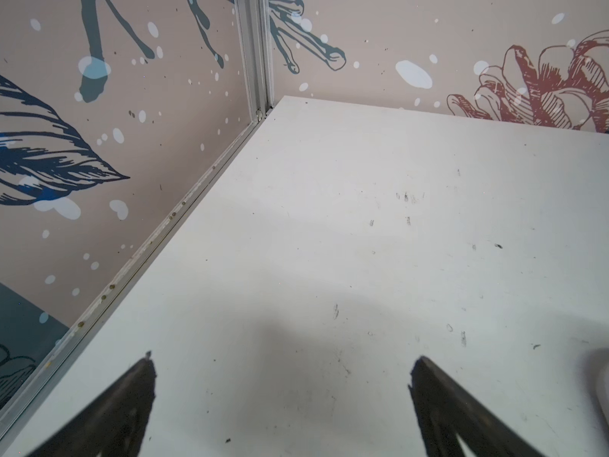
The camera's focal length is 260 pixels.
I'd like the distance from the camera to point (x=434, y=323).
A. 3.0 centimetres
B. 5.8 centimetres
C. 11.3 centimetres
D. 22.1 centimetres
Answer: D. 22.1 centimetres
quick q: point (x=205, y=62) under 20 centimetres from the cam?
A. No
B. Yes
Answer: A. No
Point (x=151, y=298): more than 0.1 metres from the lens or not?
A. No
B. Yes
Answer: B. Yes
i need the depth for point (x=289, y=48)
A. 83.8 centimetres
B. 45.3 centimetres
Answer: B. 45.3 centimetres
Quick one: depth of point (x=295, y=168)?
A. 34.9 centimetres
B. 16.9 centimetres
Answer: A. 34.9 centimetres
